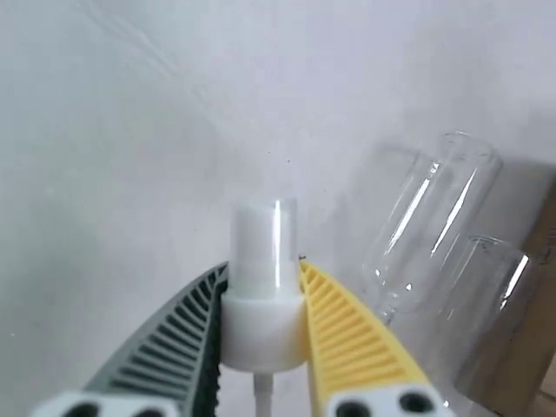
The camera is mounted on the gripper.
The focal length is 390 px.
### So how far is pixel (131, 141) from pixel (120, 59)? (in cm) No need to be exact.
That's roughly 5 centimeters.

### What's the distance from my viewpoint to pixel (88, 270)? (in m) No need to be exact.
It's about 0.21 meters away.

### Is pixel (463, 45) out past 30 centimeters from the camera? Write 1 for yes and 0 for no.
0

